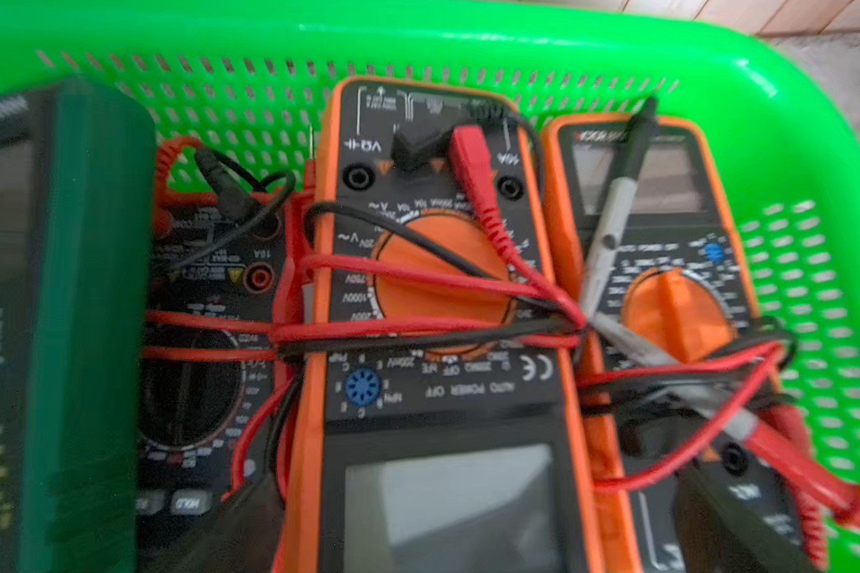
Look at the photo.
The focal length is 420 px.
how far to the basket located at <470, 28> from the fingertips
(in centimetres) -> 14 centimetres
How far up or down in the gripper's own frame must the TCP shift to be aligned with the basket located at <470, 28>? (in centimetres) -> up 9 centimetres
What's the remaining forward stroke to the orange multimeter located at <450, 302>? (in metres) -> 0.04 metres
